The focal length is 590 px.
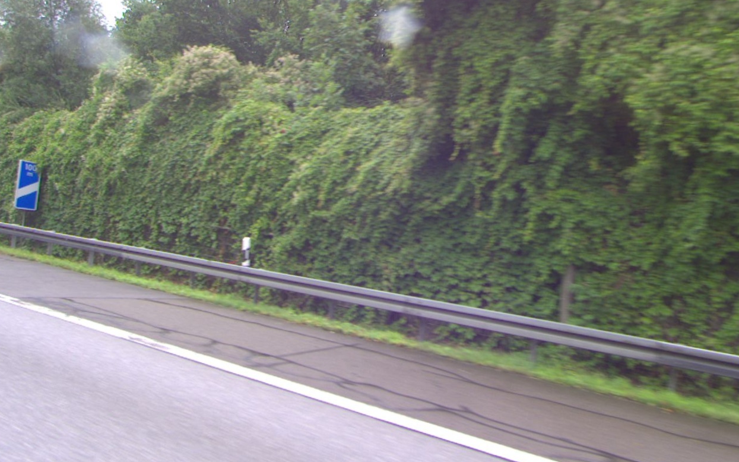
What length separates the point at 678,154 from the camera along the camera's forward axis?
30.6 feet

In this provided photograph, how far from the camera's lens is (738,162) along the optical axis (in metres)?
8.23

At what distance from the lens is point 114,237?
17.8m

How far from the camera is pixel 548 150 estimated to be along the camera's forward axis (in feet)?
31.5

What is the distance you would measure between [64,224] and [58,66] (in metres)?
7.15

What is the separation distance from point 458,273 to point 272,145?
5362 millimetres

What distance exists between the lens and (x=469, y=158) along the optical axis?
37.5 ft

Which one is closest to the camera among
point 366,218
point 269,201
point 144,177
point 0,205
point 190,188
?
point 366,218

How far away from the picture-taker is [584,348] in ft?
27.9

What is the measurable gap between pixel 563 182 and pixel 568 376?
329cm

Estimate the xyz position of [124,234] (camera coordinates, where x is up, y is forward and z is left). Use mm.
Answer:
(-113, 17451, 7211)

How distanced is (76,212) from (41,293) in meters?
9.89

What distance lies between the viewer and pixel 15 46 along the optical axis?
21.4m

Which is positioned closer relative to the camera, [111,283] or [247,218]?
[111,283]

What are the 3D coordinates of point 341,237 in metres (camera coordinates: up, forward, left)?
(-0.14, 13.22, 0.63)

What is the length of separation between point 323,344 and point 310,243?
570cm

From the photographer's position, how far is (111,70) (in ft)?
61.6

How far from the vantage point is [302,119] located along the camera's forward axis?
1439 centimetres

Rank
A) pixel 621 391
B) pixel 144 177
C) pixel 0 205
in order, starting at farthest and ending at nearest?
1. pixel 0 205
2. pixel 144 177
3. pixel 621 391

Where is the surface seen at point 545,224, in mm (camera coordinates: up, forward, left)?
(109, 10230, -3109)

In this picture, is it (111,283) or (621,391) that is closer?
(621,391)

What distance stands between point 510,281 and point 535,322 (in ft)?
7.09

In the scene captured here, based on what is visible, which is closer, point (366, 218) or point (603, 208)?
point (603, 208)
